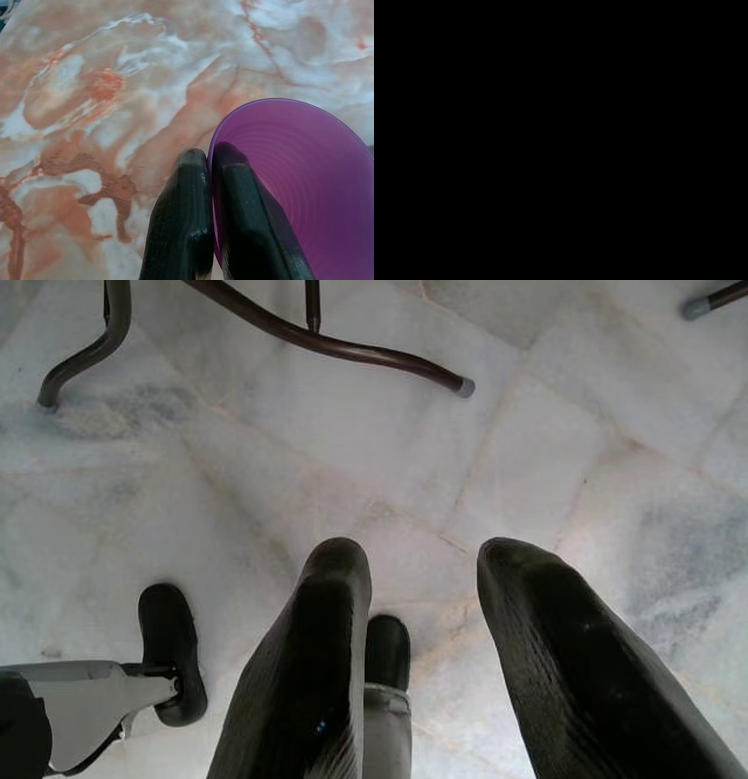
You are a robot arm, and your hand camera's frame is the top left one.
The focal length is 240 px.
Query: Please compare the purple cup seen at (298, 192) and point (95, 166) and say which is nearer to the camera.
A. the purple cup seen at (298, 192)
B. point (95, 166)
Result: A
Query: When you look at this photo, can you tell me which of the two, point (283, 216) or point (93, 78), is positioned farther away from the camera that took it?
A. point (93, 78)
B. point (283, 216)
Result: A
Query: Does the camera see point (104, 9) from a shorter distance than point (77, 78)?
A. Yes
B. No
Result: B
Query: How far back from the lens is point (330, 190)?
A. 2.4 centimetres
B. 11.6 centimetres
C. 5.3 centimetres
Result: B
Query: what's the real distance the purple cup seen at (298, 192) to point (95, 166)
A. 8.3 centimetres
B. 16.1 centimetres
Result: B
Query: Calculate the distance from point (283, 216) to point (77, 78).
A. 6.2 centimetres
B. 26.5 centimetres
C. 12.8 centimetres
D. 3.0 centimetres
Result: B
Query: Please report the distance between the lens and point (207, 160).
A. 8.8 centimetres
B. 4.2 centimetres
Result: A
